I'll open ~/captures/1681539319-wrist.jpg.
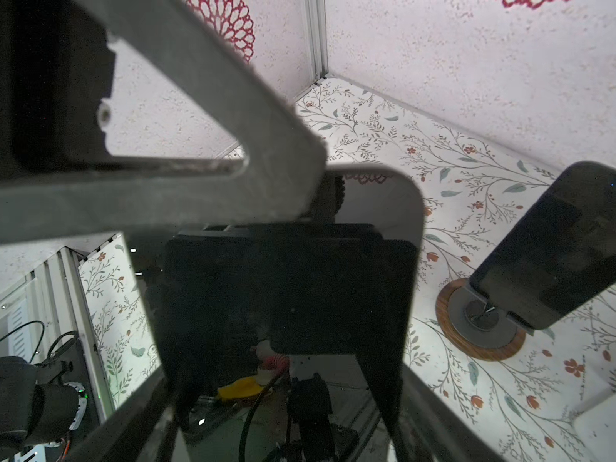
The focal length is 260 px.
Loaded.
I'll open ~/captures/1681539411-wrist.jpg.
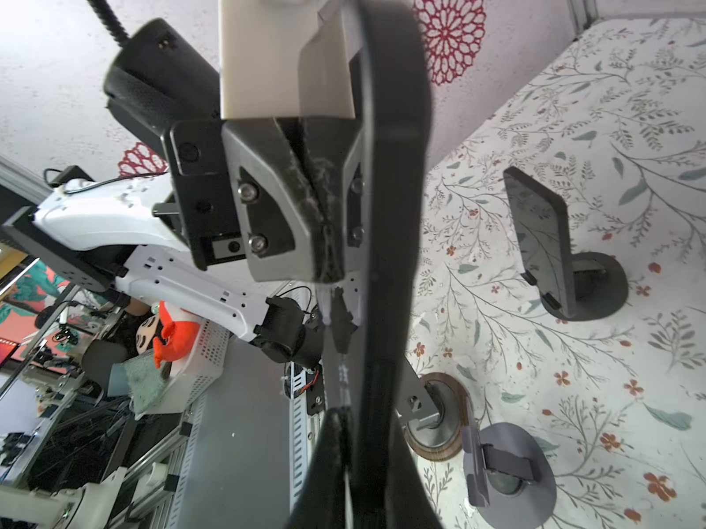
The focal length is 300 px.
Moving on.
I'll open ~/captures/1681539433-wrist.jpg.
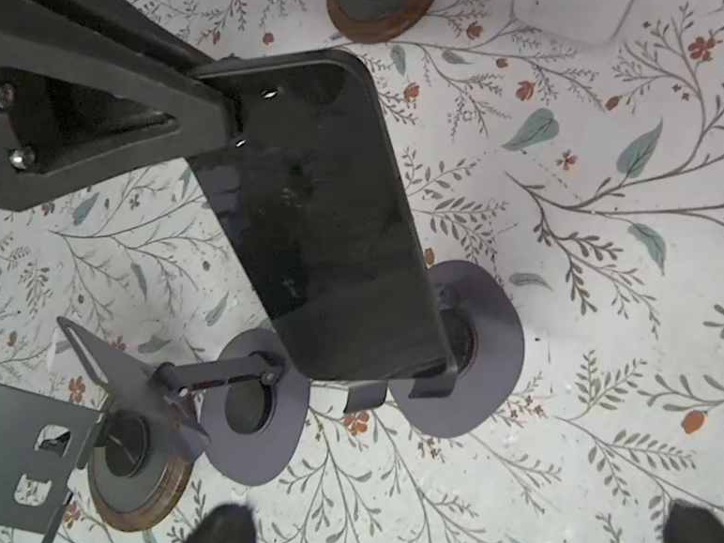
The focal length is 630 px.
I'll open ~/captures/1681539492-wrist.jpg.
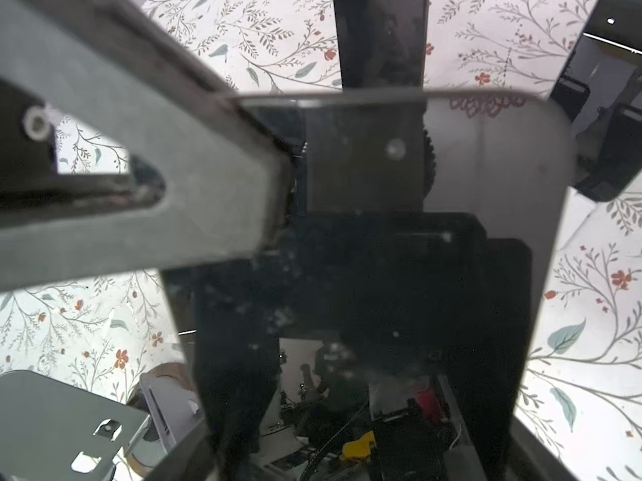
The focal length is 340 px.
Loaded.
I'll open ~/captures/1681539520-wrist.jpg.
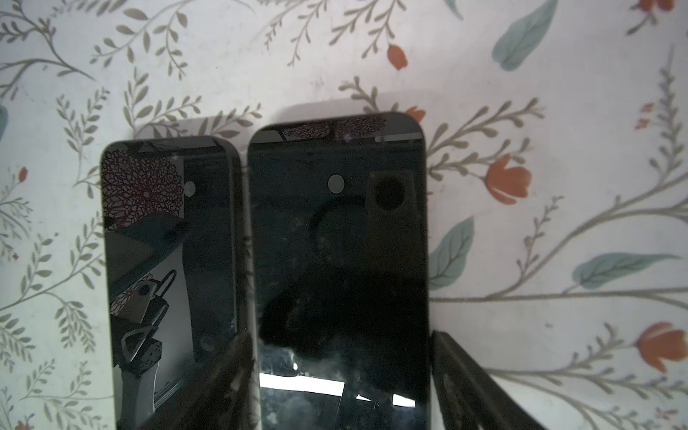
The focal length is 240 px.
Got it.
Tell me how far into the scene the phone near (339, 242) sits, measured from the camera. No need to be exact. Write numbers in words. ninety-two millimetres
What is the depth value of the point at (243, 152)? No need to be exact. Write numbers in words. one hundred ten millimetres
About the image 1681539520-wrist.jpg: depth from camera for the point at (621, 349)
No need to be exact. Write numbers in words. eighty-seven millimetres
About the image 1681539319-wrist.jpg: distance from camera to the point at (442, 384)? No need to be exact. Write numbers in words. three hundred twenty millimetres
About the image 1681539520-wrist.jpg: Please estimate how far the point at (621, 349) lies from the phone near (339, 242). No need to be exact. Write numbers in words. one hundred nine millimetres
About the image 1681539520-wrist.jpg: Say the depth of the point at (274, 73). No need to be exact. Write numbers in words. one hundred seven millimetres
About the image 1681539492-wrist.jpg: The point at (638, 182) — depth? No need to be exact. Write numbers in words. two hundred forty-two millimetres
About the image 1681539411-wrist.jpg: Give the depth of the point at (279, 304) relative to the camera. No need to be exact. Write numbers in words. four hundred ninety-eight millimetres
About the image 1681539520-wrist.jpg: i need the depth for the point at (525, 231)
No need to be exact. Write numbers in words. ninety-one millimetres
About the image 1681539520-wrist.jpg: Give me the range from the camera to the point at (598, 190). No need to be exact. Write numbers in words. eighty-seven millimetres
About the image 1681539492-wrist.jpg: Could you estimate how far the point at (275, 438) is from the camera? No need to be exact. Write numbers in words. seventy-nine millimetres
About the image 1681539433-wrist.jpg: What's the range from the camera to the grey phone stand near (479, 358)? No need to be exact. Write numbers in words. three hundred thirty-one millimetres
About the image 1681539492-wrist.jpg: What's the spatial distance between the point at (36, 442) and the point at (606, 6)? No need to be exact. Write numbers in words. four hundred forty-three millimetres
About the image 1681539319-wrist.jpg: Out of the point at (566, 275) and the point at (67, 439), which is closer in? the point at (566, 275)
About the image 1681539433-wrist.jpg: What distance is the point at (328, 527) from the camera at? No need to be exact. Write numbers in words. three hundred sixty-nine millimetres
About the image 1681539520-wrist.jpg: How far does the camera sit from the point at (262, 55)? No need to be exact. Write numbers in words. one hundred eight millimetres
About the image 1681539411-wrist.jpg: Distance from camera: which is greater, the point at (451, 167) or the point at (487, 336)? the point at (451, 167)
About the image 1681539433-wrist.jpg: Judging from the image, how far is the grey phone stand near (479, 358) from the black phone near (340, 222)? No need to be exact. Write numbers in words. one hundred forty-four millimetres
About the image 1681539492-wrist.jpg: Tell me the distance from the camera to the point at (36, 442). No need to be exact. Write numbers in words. two hundred sixty-two millimetres
